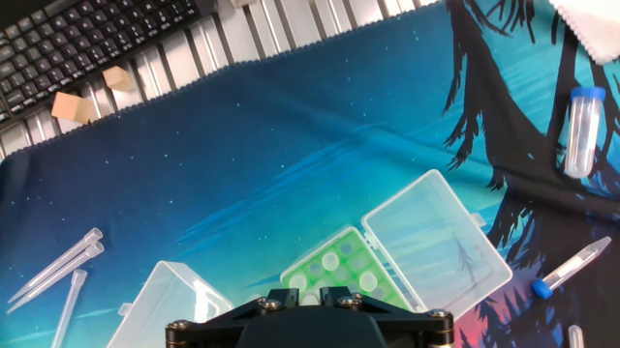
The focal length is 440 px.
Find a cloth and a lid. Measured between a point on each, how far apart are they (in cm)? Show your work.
Cloth: at (225, 173), depth ≈ 55.0 cm
Lid: at (449, 265), depth ≈ 53.0 cm
Gap across the image ≈ 29.7 cm
Depth gap = 55.0 − 53.0 = 2.0 cm
Straight-line distance = √(gap across the image² + depth gap²) = √(29.7² + 2.0²) = 29.8 cm
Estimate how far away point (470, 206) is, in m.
0.529
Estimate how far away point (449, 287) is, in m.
0.529
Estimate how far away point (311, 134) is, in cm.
54.4
